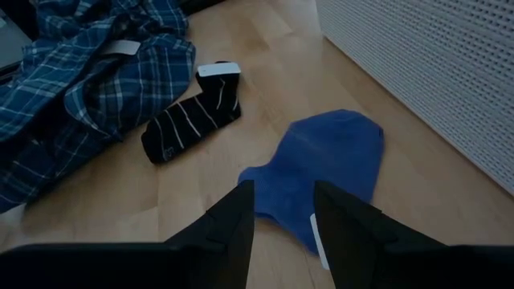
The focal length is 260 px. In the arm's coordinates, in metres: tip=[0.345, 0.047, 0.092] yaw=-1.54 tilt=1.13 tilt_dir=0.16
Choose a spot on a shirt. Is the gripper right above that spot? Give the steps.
Shirt: pixel (81, 95)
Going straight down, the gripper lands at: (311, 265)
Error right in the image ≈ -0.189 m
Error up in the image ≈ 0.144 m
Image right, in the arm's axes = (cos(yaw), sin(yaw)) = (cos(-1.54), sin(-1.54)) = (0.031, -1.000)
Image up, in the arm's axes = (-sin(yaw), cos(yaw)) = (1.000, 0.031)
Move = error right * image right + error up * image up = -0.189 * (0.031, -1.000) + 0.144 * (1.000, 0.031) = (0.138, 0.193) m
Goal = tip + move = (0.345, 0.047) + (0.138, 0.193) = (0.483, 0.240) m
Length of the move = sqrt(0.138^2 + 0.193^2) = 0.237 m
Lined up (within 0.02 m)? 0.237 >= 0.02, so no
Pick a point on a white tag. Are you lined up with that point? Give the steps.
White tag: pixel (229, 67)
Going straight down, the gripper lands at: (311, 265)
Error right in the image ≈ -0.066 m
Error up in the image ≈ 0.233 m
Image right, in the arm's axes = (cos(yaw), sin(yaw)) = (cos(-1.54), sin(-1.54)) = (0.031, -1.000)
Image up, in the arm's axes = (-sin(yaw), cos(yaw)) = (1.000, 0.031)
Move = error right * image right + error up * image up = -0.066 * (0.031, -1.000) + 0.233 * (1.000, 0.031) = (0.231, 0.073) m
Goal = tip + move = (0.345, 0.047) + (0.231, 0.073) = (0.576, 0.120) m
Length of the move = sqrt(0.231^2 + 0.073^2) = 0.242 m
Lined up (within 0.02 m)? 0.242 >= 0.02, so no
